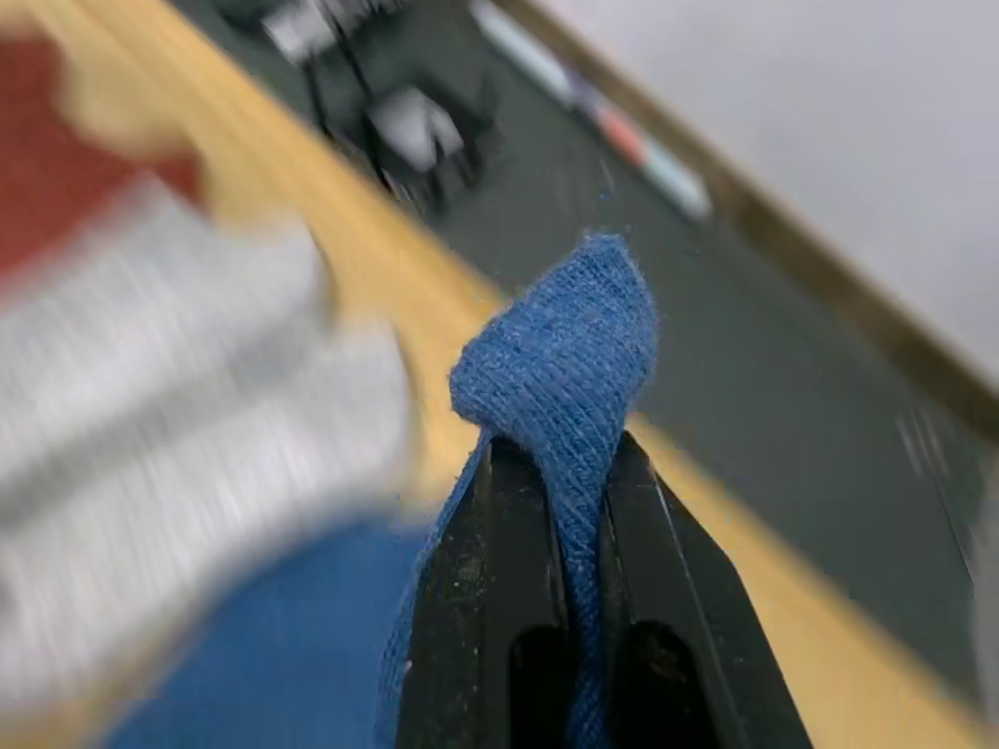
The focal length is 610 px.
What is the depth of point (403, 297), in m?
0.255
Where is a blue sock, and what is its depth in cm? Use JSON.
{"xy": [553, 373], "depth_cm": 7.8}
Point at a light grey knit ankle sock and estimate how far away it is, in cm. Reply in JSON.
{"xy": [136, 550], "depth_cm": 20.3}
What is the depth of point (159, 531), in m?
0.206
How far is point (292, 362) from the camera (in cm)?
23.7
